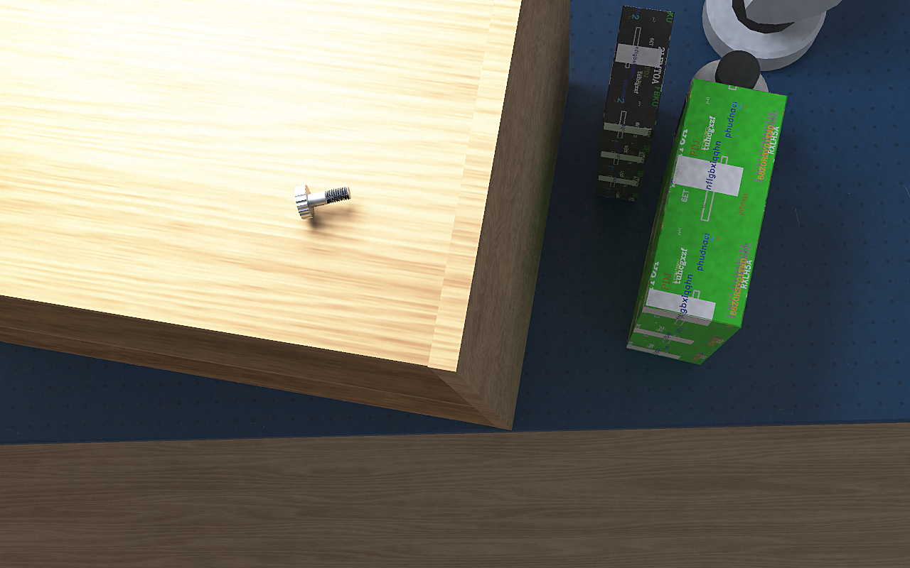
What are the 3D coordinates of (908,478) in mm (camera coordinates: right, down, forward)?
(653, 281, 1518)

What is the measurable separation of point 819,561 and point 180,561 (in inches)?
37.13

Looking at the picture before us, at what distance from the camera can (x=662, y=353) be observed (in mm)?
870

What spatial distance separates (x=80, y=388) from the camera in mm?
930

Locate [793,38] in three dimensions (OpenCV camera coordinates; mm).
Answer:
(285, -207, 888)

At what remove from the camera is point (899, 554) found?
150.0 cm

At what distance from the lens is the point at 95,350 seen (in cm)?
92.3

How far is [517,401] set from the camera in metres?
0.89

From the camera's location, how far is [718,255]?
683 mm

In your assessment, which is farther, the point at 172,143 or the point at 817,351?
the point at 817,351

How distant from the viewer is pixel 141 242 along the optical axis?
0.46 meters

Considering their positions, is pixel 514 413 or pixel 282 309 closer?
pixel 282 309

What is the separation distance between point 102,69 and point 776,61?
610 mm

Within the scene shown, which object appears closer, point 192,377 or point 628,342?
point 628,342

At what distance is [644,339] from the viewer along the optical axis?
0.81m

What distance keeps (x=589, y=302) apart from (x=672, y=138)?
0.16m

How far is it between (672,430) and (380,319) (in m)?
1.19
